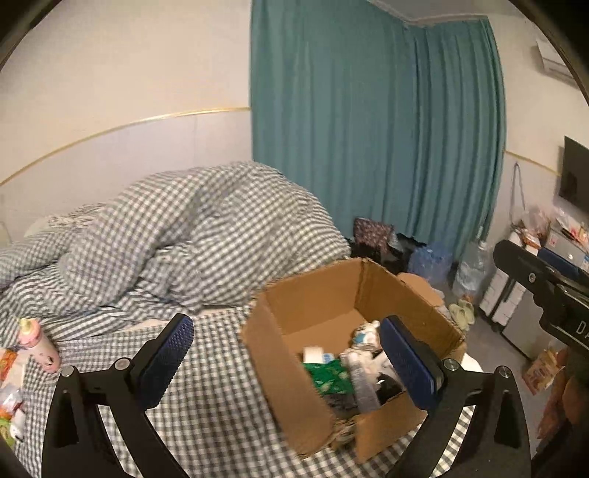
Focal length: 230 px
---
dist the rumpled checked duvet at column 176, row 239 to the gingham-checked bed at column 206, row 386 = 12.9 inches
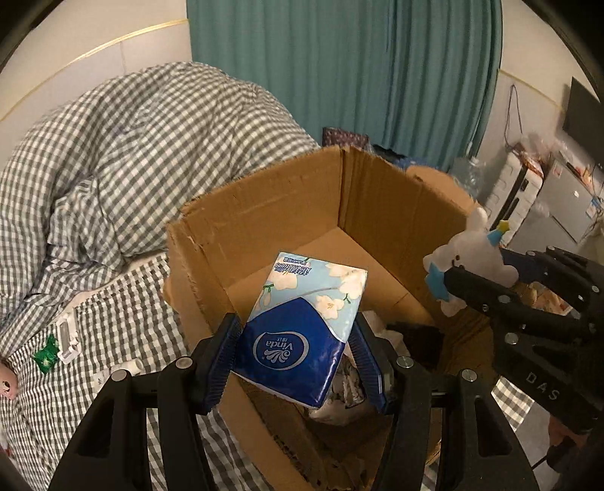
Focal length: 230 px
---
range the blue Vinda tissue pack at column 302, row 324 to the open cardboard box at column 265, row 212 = 7.7 inches
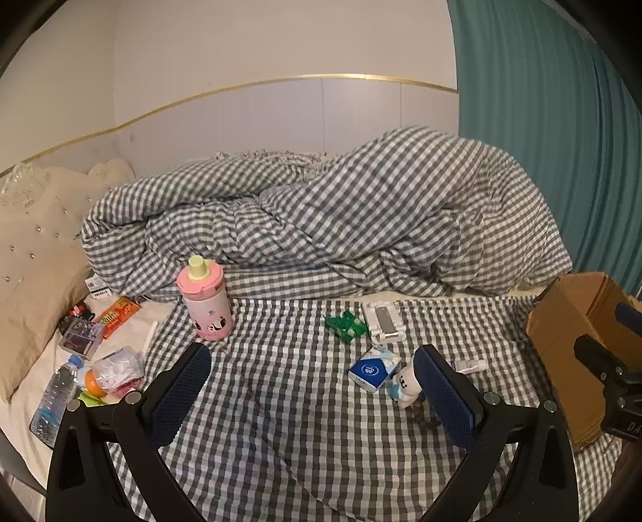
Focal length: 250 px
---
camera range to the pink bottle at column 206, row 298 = 14.9 inches
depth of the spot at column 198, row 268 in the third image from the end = 18.8 inches
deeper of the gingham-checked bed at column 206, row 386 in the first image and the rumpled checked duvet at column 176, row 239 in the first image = the rumpled checked duvet
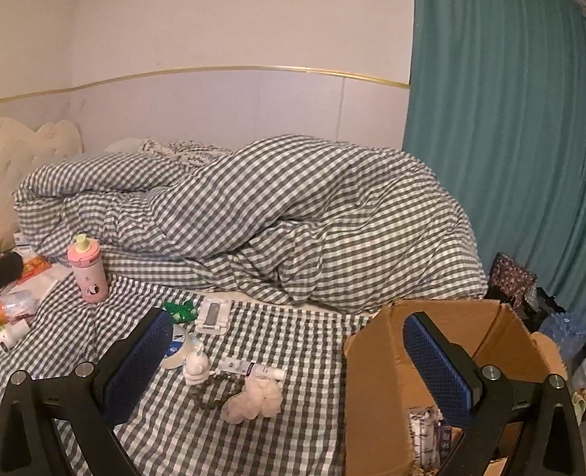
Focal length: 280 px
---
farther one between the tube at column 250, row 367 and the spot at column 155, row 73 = the spot at column 155, row 73
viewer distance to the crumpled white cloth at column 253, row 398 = 13.8 inches
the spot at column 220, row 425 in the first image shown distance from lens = 11.5 inches
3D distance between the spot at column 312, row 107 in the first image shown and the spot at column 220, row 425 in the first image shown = 65.4 inches
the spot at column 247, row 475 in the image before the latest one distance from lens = 8.9 inches
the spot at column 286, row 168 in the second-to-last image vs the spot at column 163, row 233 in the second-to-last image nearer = the spot at column 163, row 233 in the second-to-last image
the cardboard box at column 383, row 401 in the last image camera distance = 10.6 inches
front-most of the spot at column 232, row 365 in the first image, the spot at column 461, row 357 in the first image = the spot at column 461, row 357 in the first image
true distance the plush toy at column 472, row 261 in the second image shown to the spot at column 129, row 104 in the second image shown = 20.1 inches
